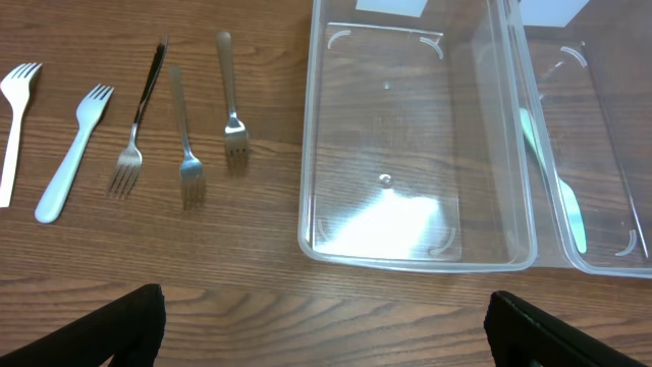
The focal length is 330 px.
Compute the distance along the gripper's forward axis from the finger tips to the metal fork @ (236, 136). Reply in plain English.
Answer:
Around 27.6 centimetres to go.
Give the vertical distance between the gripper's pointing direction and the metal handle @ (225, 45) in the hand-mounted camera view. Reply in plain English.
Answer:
4.8 centimetres up.
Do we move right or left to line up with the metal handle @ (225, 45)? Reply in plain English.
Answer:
Confirmed: left.
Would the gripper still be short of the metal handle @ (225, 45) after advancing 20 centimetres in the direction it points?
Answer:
yes
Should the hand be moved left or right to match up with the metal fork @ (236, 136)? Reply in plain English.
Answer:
Left, judging by the image.
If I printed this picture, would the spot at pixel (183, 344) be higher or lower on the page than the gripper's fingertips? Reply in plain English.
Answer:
In the picture, the spot at pixel (183, 344) appears lower than the gripper's fingertips.
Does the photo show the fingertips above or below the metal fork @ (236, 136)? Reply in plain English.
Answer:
In the photo, the fingertips are below the metal fork @ (236, 136).
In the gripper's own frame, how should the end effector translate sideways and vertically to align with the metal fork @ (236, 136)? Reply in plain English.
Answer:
Shift 9.8 centimetres left and 3.9 centimetres down.
